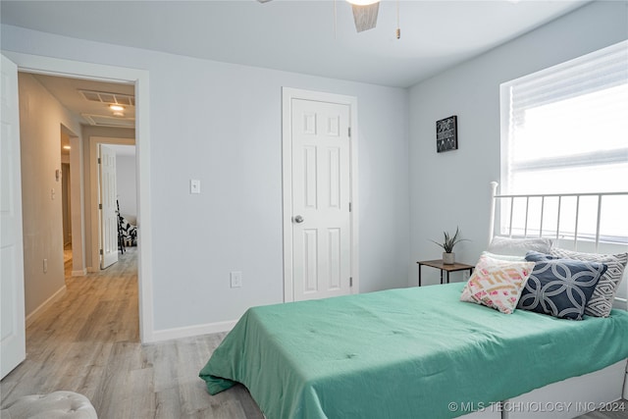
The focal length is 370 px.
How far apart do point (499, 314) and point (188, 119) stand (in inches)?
107

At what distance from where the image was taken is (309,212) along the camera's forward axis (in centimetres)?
363

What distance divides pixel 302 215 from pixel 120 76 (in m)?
1.93

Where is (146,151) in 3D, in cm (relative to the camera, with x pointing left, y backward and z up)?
(135, -295, 47)

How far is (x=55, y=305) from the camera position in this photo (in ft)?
13.2

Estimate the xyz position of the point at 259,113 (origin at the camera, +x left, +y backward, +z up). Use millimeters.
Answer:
(505, -3393, 891)

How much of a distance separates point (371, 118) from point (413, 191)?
0.93 metres

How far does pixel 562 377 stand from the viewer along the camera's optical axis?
1.74m

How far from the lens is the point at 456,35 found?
109 inches

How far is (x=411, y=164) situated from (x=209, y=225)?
2279 millimetres

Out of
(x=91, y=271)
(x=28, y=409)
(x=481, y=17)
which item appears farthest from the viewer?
(x=91, y=271)

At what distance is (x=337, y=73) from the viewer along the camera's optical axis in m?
3.55

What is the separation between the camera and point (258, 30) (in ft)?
8.75

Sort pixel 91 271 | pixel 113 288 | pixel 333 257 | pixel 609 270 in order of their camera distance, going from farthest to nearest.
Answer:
pixel 91 271, pixel 113 288, pixel 333 257, pixel 609 270

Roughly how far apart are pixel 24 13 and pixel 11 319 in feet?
6.60

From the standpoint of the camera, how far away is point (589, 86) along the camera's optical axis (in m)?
2.41

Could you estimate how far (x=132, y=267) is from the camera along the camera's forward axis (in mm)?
6316

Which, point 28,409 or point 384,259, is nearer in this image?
point 28,409

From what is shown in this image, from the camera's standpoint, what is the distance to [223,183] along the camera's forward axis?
10.7 feet

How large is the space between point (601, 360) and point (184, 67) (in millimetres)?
3456

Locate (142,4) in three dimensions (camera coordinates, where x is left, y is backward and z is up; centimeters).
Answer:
(107, -229, 128)

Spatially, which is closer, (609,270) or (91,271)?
(609,270)

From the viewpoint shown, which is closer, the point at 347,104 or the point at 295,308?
the point at 295,308
